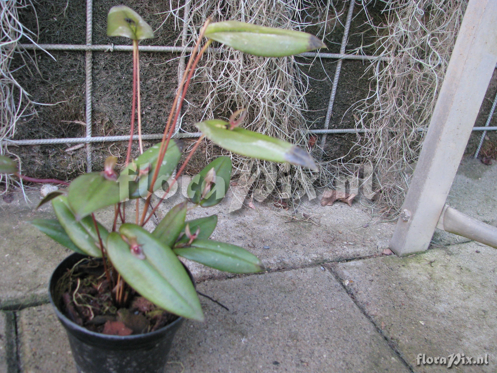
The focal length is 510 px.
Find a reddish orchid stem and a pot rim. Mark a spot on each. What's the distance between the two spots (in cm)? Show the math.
Reddish orchid stem: at (172, 112), depth ≈ 43.4 cm
Pot rim: at (102, 334), depth ≈ 39.7 cm
Gap in the image plane ≈ 18.5 cm
Depth gap = 43.4 - 39.7 = 3.7 cm
Straight-line distance = sqrt(gap in the image plane^2 + depth gap^2) = sqrt(18.5^2 + 3.7^2) = 18.9 cm
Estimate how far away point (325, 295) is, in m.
0.595
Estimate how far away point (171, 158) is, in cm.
46.2
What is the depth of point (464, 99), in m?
0.602
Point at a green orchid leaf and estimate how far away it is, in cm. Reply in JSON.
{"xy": [262, 39], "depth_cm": 41.1}
